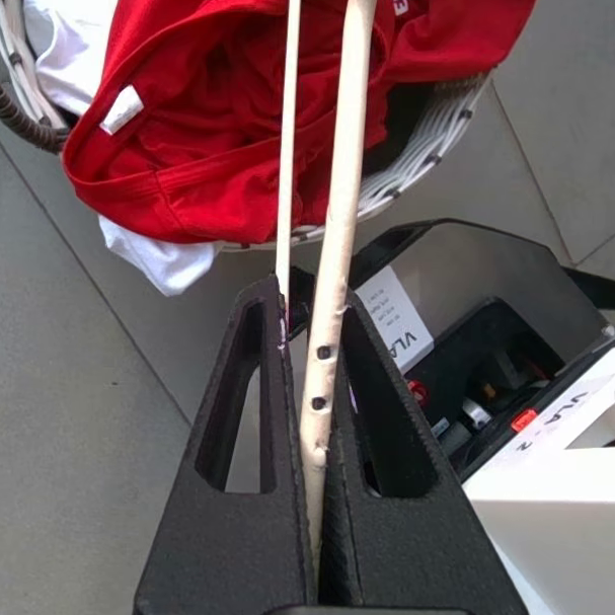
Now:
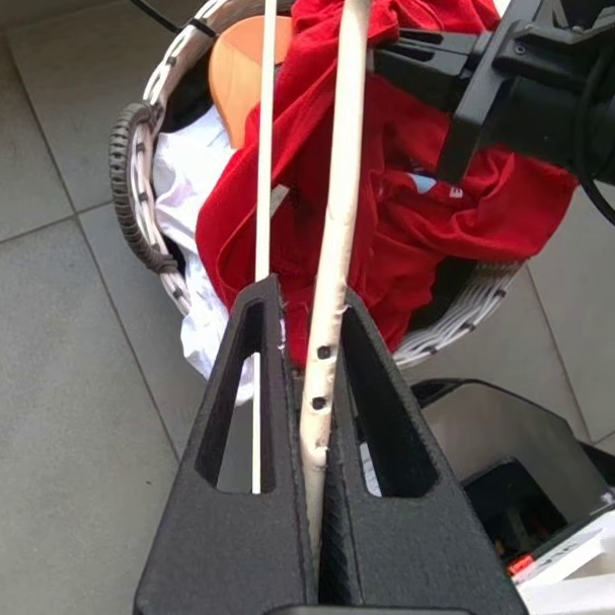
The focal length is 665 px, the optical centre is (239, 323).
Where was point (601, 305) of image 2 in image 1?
[575, 114]
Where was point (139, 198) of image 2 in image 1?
[11, 62]
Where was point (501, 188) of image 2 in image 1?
out of view
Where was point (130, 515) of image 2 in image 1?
[101, 420]
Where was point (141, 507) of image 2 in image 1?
[111, 409]
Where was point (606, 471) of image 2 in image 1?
[594, 295]
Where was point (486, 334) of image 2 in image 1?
[454, 166]
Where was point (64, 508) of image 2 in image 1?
[29, 425]
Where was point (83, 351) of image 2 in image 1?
[13, 255]
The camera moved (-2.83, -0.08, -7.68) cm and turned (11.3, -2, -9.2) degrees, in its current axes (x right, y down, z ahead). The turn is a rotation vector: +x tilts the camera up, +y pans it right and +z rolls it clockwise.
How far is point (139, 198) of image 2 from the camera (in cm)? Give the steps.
In image 1: (11, 62)
Lens distortion: small
Without the rotation = (11, 62) rotated by (-11.3, 2, 9.2) degrees = (80, 177)
Disparity in x = 80 - 139 = -59 px
Pixels from centre = 80 - 239 = -159 px
Depth = (focal length * move right - pixels from centre * move ahead) / disparity = (665 * (-2.83) - (-159) * (-7.68)) / (-59) = (-1881.95 - 1221.12) / (-59) = -3103.07 / (-59) = 52.6 cm
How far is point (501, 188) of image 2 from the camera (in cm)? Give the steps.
In image 1: out of view, so can't triangulate
Depth by eye ~ 54.6 cm
